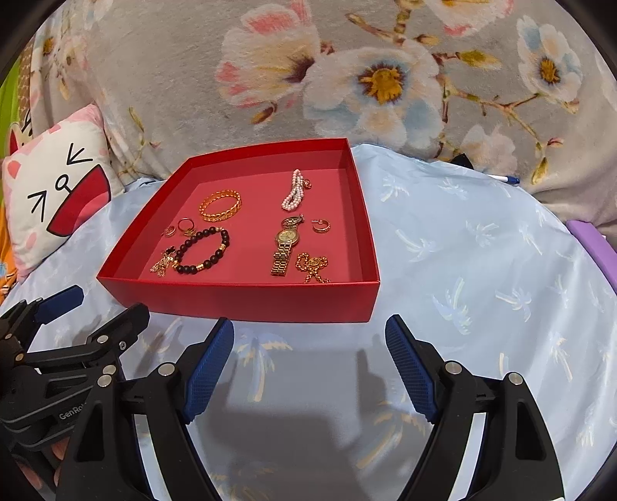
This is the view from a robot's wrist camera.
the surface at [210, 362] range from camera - 3 in
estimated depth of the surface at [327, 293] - 6 in
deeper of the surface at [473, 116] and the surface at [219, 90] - the surface at [219, 90]
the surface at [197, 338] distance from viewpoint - 6 in
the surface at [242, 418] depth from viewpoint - 5 in
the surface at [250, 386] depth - 5 in
